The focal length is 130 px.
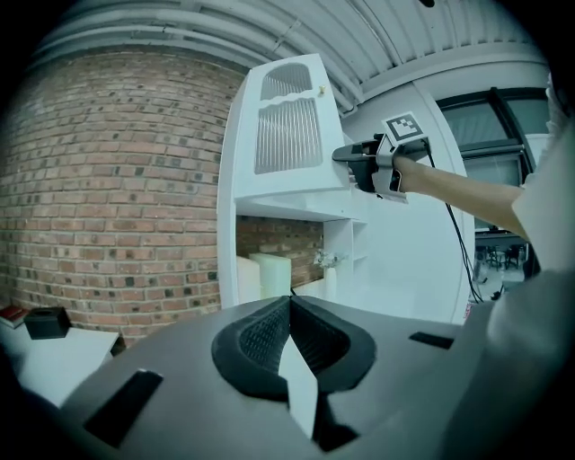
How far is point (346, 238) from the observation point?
811 mm

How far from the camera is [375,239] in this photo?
93.4cm

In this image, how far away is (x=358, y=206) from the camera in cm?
98.4

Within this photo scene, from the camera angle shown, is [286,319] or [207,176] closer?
[286,319]

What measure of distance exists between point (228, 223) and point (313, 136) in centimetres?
32.5

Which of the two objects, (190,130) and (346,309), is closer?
(346,309)

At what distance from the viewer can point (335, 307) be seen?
85 mm

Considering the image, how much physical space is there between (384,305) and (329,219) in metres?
0.783

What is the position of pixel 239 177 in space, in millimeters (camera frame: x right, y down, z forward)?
(-137, -145, 353)

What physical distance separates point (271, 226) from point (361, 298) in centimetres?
85.2

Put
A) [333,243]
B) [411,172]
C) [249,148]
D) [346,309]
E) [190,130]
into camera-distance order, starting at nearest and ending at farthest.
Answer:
1. [346,309]
2. [411,172]
3. [249,148]
4. [190,130]
5. [333,243]

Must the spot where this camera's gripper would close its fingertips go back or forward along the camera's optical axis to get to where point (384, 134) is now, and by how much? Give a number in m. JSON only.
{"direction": "forward", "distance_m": 0.069}

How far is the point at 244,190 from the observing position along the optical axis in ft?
1.139

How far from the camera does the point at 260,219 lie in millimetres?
745

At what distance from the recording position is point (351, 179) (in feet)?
0.955

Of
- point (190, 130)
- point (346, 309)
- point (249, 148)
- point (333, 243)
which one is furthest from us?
point (333, 243)

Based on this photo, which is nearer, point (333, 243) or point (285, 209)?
point (285, 209)

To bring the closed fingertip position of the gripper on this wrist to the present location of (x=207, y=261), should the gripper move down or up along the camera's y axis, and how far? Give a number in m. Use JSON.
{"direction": "down", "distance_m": 0.097}

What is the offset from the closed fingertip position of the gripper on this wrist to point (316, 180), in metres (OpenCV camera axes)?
(0.053, -0.162, 0.176)

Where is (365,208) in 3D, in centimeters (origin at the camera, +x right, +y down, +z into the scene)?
(59.7, -16.0, 97.6)

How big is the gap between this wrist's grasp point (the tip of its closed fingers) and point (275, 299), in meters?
0.022

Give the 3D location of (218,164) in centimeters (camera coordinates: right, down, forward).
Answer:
(-35.4, -32.7, 60.7)

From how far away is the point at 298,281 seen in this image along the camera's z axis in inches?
35.34

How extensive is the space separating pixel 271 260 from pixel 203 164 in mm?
559

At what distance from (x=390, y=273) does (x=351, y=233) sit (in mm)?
504

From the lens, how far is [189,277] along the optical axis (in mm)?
507

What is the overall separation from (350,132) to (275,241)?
5.104 feet
